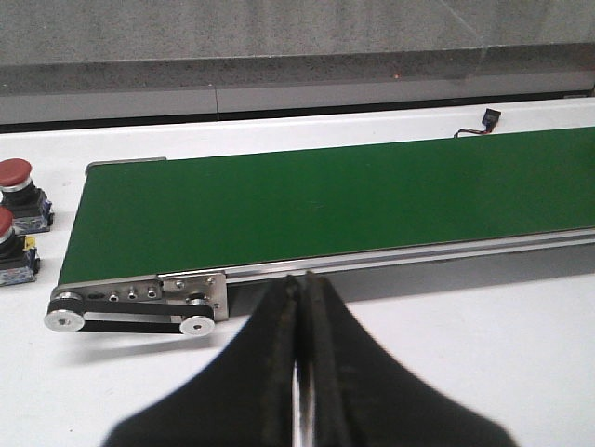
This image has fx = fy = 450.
Operator: Check which of the surface at (33, 102) and the surface at (68, 352) is farther from the camera.
Robot: the surface at (33, 102)
Operator: the depth at the surface at (85, 78)?
Robot: 57.5cm
Operator: Is the surface at (48, 147) in excess of 40cm from the lens? Answer yes or no.
Robot: yes
Operator: the depth at the surface at (192, 246)?
Robot: 38.4cm
Operator: From this vantage point, how far off is the surface at (2, 396)?
Robot: 35.6cm
Operator: distance camera the surface at (157, 386)
Robot: 36.7cm
Operator: What's the length of the vector from the surface at (48, 147) to the surface at (192, 246)?
Robot: 32.5cm
Operator: How much distance lies between the surface at (33, 102) and the surface at (85, 78), point to point?
Robot: 8.1cm
